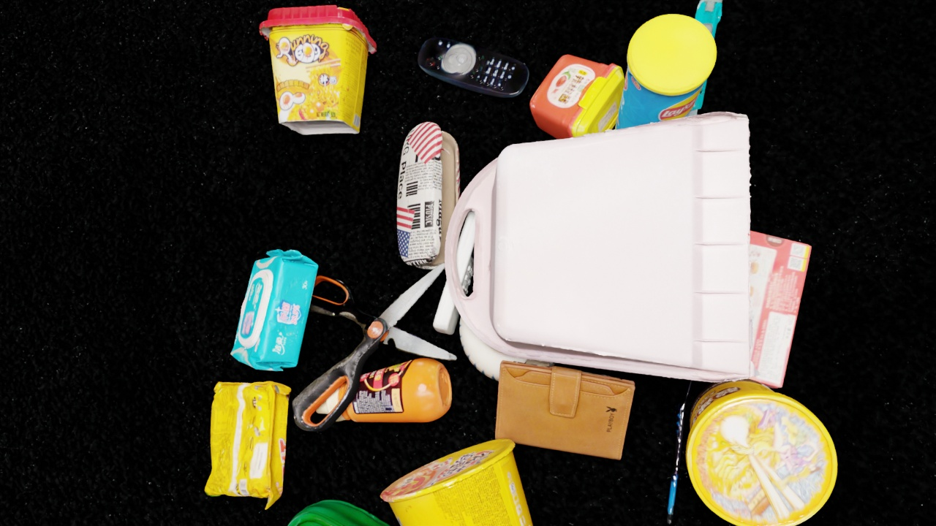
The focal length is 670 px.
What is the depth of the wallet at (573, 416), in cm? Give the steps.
Endpoints: (497, 399), (629, 420)
Actual span ≈ 13.4 cm
Span in the image = √((629 - 497)² + (420 - 399)²) = 134 px
Distance = focal length · actual span / span in the image = 670 · 13.4 / 134 = 67.0 cm
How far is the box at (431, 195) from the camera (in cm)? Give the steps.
Endpoints: (430, 121), (423, 268)
Actual span ≈ 16.2 cm
Span in the image = √((430 - 423)² + (268 - 121)²) = 147 px
Distance = focal length · actual span / span in the image = 670 · 16.2 / 147 = 73.8 cm
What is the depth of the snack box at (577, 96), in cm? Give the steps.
Endpoints: (530, 99), (621, 98)
Actual span ≈ 10.0 cm
Span in the image = √((621 - 530)² + (99 - 98)²) = 91 px
Distance = focal length · actual span / span in the image = 670 · 10.0 / 91 = 73.6 cm
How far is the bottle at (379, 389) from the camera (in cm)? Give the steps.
Endpoints: (322, 404), (451, 404)
Actual span ≈ 13.7 cm
Span in the image = 451 - 322 = 129 px
Distance = focal length · actual span / span in the image = 670 · 13.7 / 129 = 71.2 cm
